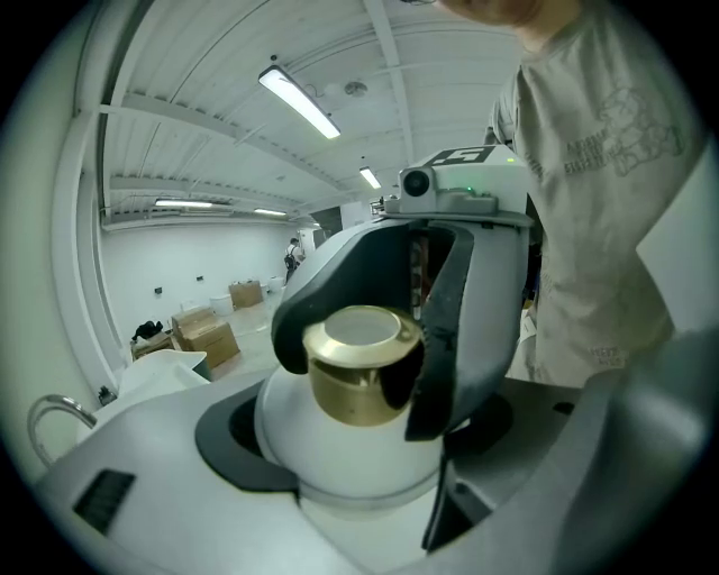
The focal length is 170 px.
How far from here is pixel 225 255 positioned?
4.197 metres

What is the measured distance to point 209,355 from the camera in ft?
5.444

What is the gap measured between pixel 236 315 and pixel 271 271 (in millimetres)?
2317

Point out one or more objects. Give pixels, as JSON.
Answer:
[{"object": "gold cap", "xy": [357, 365]}]

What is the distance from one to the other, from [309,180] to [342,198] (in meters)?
1.788

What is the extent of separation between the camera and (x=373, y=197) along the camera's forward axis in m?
5.106

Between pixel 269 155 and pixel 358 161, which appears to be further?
pixel 358 161

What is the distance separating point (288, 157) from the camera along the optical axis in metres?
2.381

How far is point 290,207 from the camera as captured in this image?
491.9 cm

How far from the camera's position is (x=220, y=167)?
213.0cm

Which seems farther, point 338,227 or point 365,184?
point 338,227

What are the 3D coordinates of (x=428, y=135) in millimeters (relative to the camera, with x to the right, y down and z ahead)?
(1167, -2479, 2143)

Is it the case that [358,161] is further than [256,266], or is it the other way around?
[256,266]

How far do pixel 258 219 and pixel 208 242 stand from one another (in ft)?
5.967

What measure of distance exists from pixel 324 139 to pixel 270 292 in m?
5.096

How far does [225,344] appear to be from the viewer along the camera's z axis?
188.1 centimetres

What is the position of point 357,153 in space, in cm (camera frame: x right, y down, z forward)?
(-0.5, -252.3, 277.1)

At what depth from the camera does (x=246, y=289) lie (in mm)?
4434
